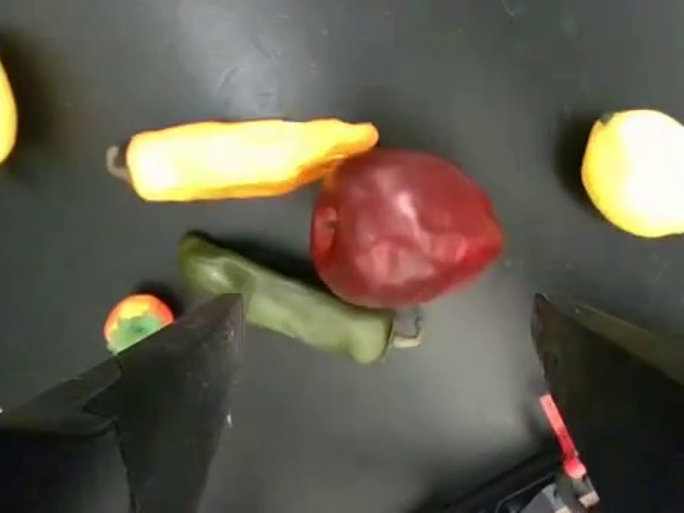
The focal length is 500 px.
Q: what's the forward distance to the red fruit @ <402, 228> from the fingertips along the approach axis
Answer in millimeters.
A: 109 mm
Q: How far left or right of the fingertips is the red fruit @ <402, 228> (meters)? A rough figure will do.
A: 0.01 m to the right
